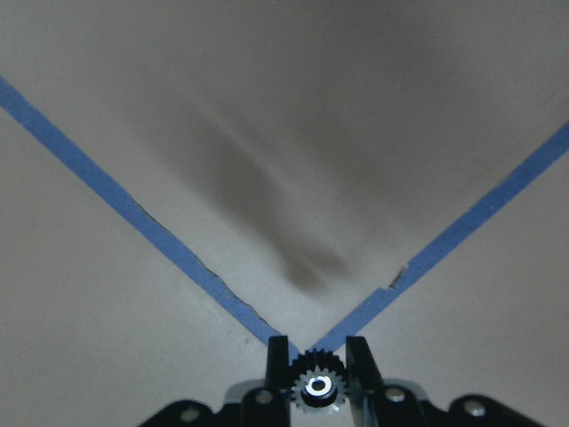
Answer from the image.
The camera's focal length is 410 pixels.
Question: Along the viewing direction, how far away is the spot at x=228, y=318? A rough figure will do.
Answer: 8 in

Question: Tell me the distance between the camera and the spot at x=376, y=30. A rough figure will do.
Answer: 7 in

Question: what depth is the spot at x=31, y=163 at
A rough figure will do.
Answer: 7 in

Question: From the camera, how far is the spot at x=84, y=369? A rough figure will do.
Answer: 8 in

Question: Which object has the greater depth, the spot at x=446, y=358 or the spot at x=308, y=119?
Answer: The spot at x=446, y=358

Question: Given 10 in, is the spot at x=556, y=65 nearer the camera than that?
Answer: Yes

Question: If you stretched a string from the spot at x=376, y=30 straight to the spot at x=31, y=163, how long would it be? A rough figure will do.
Answer: 6 in

